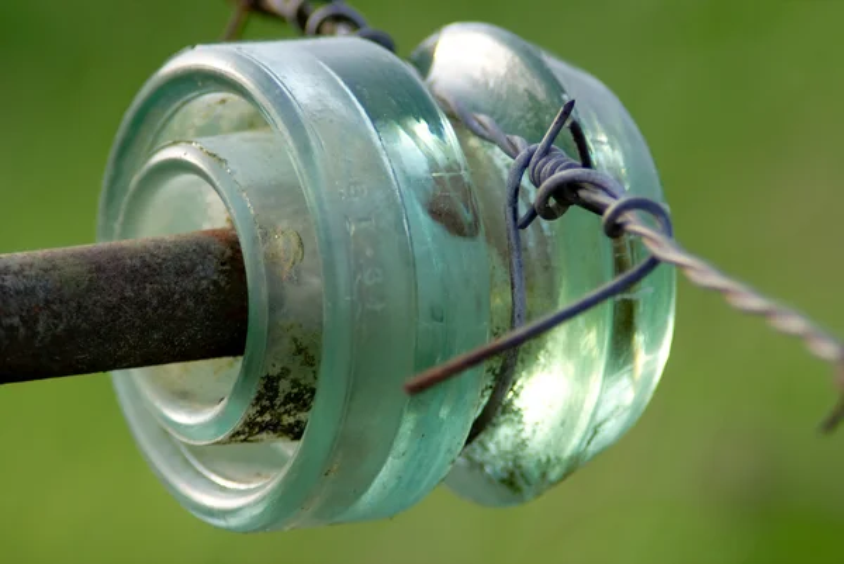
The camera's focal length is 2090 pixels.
the green glass insulator @ (377, 277) real width ... 8 cm
the green glass insulator @ (377, 277) camera distance ... 27 cm
